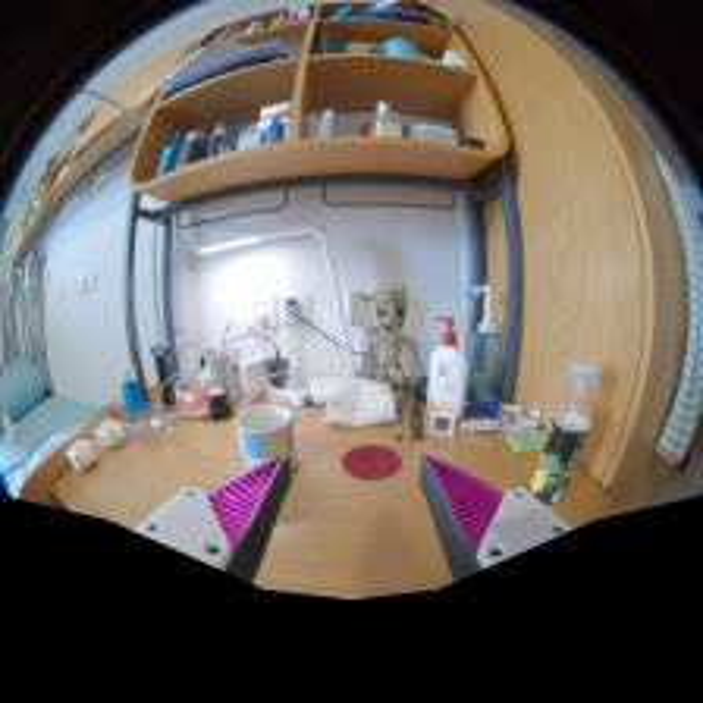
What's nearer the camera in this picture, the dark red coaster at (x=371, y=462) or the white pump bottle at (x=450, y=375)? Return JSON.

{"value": "dark red coaster"}

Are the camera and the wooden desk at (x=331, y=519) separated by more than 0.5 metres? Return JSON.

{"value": false}

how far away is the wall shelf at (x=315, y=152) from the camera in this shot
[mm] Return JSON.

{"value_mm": 404}

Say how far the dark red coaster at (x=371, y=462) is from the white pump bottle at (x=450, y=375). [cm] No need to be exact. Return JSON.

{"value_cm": 21}

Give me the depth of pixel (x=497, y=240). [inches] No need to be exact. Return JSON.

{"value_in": 22}

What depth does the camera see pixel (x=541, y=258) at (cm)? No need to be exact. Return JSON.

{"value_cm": 40}

